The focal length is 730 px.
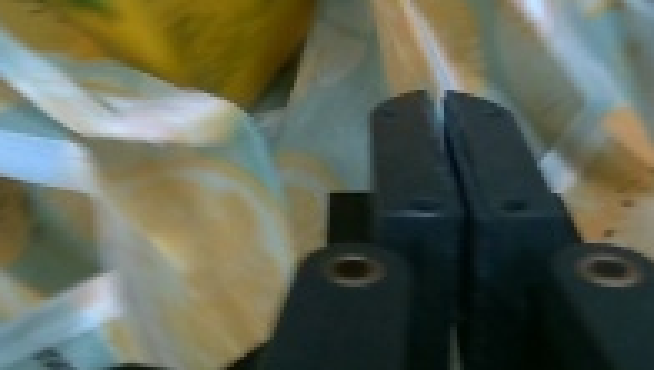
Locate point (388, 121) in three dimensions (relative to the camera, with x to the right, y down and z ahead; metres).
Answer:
(0.009, -0.009, 0.098)

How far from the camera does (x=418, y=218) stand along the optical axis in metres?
0.079

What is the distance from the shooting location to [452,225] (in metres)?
0.079

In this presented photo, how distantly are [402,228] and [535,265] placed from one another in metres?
0.015

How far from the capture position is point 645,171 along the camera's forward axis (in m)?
0.138

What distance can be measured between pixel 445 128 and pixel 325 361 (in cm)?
4.8

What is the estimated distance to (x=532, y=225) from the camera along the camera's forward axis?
7.7 cm

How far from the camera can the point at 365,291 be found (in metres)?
0.070

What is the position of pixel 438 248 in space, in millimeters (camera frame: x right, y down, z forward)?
(12, 7, 80)

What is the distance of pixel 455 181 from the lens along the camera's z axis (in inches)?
3.46

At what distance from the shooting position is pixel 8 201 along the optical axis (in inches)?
5.80

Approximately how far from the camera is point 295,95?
172mm

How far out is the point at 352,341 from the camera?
0.063m

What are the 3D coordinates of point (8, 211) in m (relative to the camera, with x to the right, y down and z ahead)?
(-0.062, 0.005, 0.147)
